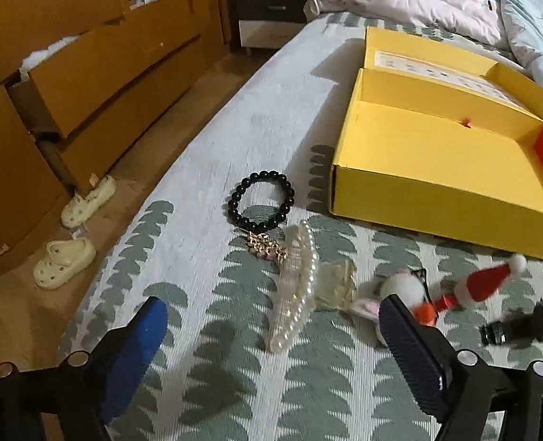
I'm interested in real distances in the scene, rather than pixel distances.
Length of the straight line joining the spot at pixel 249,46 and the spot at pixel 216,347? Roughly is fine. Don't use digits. one hundred seventy-five centimetres
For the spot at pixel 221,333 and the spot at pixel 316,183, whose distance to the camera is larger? the spot at pixel 316,183
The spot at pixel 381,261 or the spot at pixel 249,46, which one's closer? the spot at pixel 381,261
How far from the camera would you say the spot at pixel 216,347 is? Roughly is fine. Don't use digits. nineteen centimetres
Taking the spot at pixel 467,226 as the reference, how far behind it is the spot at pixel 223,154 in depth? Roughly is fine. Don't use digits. thirteen centimetres
